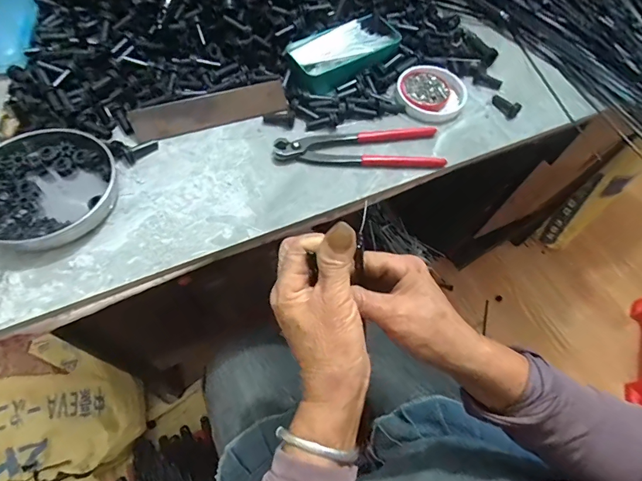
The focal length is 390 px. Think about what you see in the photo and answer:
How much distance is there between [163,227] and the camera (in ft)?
1.321

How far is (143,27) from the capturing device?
50.4cm

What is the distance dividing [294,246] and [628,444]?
0.291 m

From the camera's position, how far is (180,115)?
462 millimetres

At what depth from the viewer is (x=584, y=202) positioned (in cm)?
127.3

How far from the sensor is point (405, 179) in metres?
0.451

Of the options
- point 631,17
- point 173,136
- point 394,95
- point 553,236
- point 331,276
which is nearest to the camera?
point 331,276

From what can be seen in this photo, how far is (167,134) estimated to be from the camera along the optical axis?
0.465 metres

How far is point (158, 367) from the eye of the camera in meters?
0.993

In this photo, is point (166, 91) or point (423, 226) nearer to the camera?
point (166, 91)

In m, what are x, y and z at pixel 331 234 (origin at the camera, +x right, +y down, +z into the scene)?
(0.007, -0.004, 0.261)

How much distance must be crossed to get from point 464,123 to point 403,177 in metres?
0.144

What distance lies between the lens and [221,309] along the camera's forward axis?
1.032 meters

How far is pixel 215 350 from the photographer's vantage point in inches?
40.44

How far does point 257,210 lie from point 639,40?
633 millimetres

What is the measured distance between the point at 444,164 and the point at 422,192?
34.07 inches

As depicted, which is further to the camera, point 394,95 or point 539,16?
point 539,16

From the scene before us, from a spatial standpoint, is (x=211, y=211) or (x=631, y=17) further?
(x=631, y=17)

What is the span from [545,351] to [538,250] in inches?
15.72

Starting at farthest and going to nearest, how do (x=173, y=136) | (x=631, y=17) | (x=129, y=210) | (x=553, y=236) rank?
(x=553, y=236) > (x=631, y=17) > (x=173, y=136) > (x=129, y=210)

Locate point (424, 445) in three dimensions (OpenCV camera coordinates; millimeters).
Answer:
(129, 256, 485)

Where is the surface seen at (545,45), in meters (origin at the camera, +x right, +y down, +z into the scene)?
(0.350, -0.304, 0.604)

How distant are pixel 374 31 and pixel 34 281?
51.7cm
